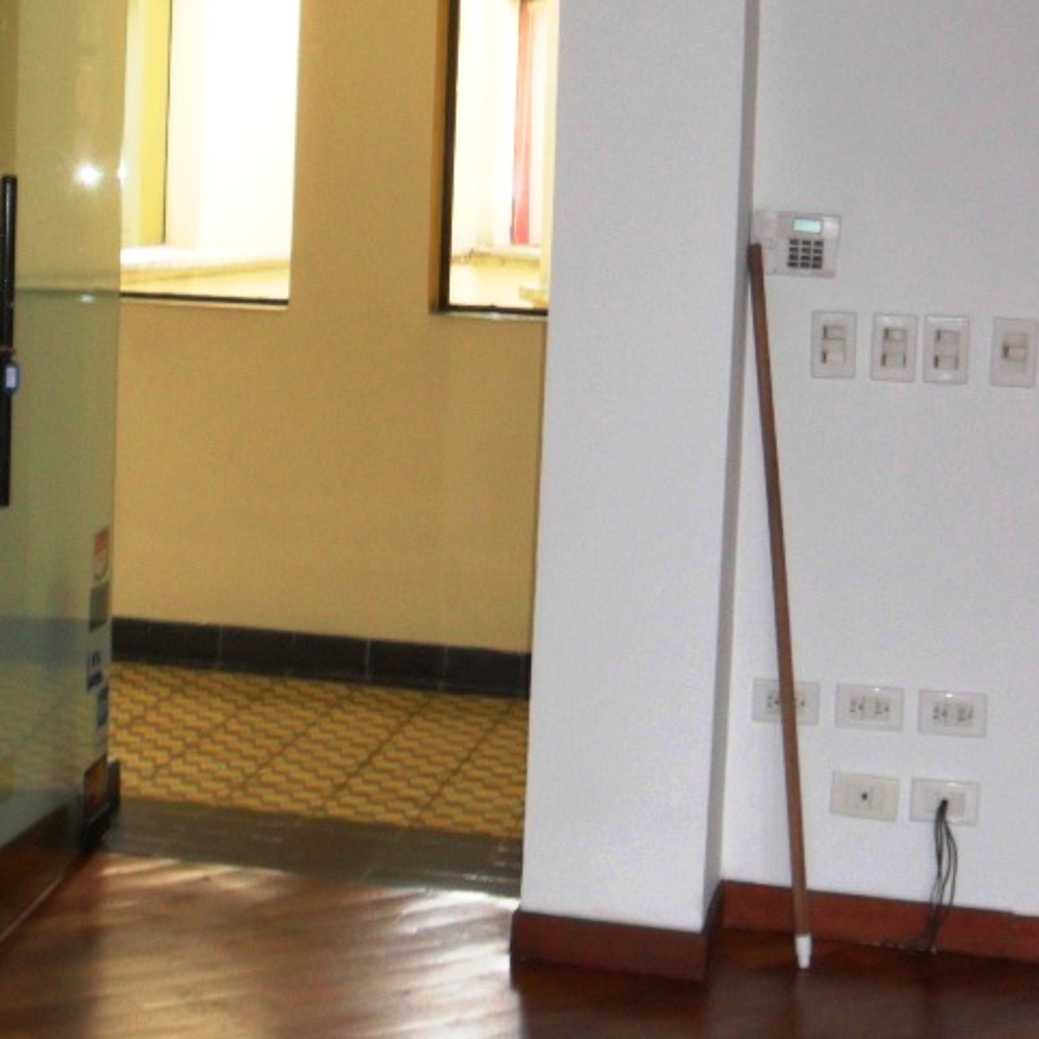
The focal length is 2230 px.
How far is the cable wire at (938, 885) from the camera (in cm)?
383.8
